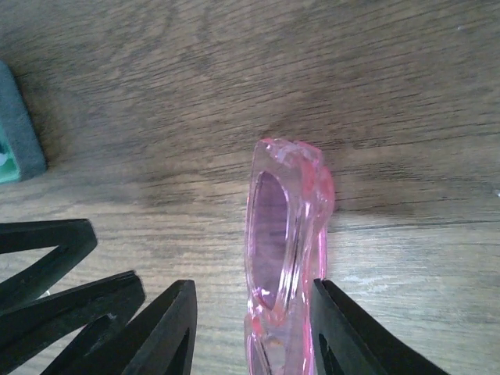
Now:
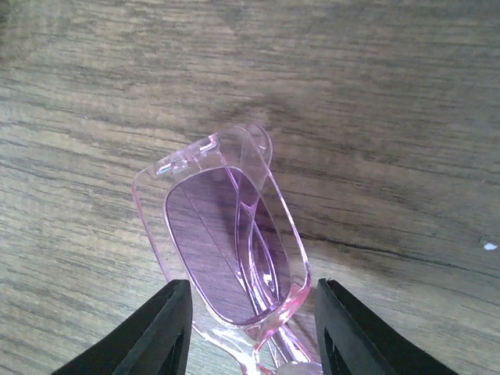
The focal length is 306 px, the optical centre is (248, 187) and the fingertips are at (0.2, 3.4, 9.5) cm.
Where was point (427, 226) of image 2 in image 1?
[436, 192]
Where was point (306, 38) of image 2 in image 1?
[268, 61]
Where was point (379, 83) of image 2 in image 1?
[344, 78]
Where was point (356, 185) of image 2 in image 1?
[356, 173]
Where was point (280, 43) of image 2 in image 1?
[248, 74]
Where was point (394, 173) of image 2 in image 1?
[386, 153]
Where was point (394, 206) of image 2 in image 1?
[397, 182]
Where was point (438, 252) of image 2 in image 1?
[455, 212]
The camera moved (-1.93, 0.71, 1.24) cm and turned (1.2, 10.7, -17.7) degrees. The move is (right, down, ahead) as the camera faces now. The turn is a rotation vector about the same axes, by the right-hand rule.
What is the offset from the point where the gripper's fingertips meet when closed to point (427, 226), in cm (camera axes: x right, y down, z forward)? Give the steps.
Match in image 1: (436, 192)
Lens distortion: small
Corrected for the turn = (436, 192) rotated by (-1.2, -10.7, 17.7) degrees = (356, 241)
Shift in x = 356 - 427 = -71 px
Pixels from centre = 356 - 248 = 108 px
Depth = (focal length · move right - pixels from centre · move ahead) / shift = (306 · (-1.93) - 108 · 1.24) / (-71) = (-590.58 - 133.92) / (-71) = -724.5 / (-71) = 10.2 cm
Right of the camera = (x - centre x) · depth / focal length = (427 - 248) · 10.2 / 306 = 6.0 cm
Down from the camera = (y - centre y) · depth / focal length = (226 - 187) · 10.2 / 306 = 1.3 cm
From the fingertips = (right, down, depth) - fingertips = (6.0, 1.3, 10.2) - (0.2, 3.4, 9.5) = (5.8, -2.1, 0.7) cm
Would the fingertips close on that exact spot? no
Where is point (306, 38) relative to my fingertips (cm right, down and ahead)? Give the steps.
Match in image 1: (268, 61)
Lens distortion: small
Corrected for the turn = (268, 61) rotated by (-1.2, -10.7, 17.7) degrees = (248, 72)
Shift in x = 248 - 306 = -58 px
Pixels from centre = 248 - 248 = 0 px
Depth = (focal length · move right - pixels from centre · move ahead) / shift = (306 · (-1.93) - 0 · 1.24) / (-58) = (-590.58 - 0) / (-58) = -590.58 / (-58) = 10.2 cm
Right of the camera = (x - centre x) · depth / focal length = (306 - 248) · 10.2 / 306 = 1.9 cm
Down from the camera = (y - centre y) · depth / focal length = (38 - 187) · 10.2 / 306 = -5.0 cm
From the fingertips = (right, down, depth) - fingertips = (1.9, -5.0, 10.2) - (0.2, 3.4, 9.5) = (1.7, -8.4, 0.7) cm
Would the fingertips close on that exact spot? no
